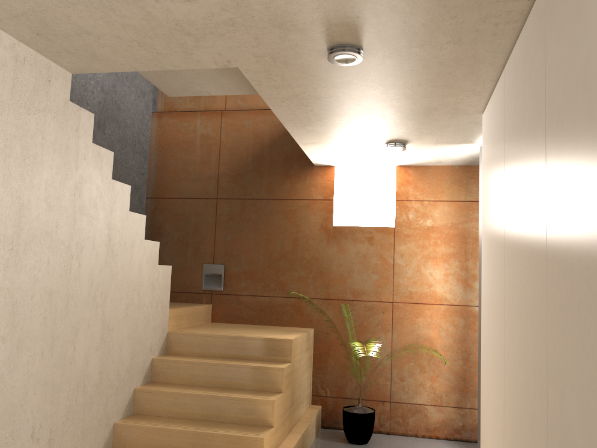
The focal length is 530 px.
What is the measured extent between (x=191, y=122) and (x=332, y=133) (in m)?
2.10

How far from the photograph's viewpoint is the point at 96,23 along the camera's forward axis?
7.97ft

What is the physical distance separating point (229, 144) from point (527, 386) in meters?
4.07

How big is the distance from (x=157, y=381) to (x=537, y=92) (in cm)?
334

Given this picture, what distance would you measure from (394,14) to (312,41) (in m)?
0.45

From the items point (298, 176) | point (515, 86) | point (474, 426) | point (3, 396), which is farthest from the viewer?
point (298, 176)

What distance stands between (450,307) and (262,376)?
197 centimetres

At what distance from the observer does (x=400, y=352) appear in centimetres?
496

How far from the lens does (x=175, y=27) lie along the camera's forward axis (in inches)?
96.3

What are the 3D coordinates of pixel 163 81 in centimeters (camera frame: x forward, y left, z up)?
(399, 101, 106)

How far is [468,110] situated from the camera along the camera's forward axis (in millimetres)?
3429

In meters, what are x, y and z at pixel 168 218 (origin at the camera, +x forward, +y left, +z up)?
(5.56, 1.36, 0.05)

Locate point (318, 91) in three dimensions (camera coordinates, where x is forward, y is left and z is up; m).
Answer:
(3.20, -0.12, 0.80)

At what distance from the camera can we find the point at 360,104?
3.40 m

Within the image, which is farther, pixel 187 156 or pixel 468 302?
pixel 187 156

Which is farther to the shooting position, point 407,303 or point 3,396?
point 407,303

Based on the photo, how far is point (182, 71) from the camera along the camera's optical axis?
3.77 m

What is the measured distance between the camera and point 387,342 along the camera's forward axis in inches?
197

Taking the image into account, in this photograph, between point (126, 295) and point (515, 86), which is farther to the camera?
point (126, 295)

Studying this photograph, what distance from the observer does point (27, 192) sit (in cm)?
274

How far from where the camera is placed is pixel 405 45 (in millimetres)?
2527

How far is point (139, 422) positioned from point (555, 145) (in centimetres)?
314

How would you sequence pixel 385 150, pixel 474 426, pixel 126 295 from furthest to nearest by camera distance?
pixel 474 426
pixel 385 150
pixel 126 295
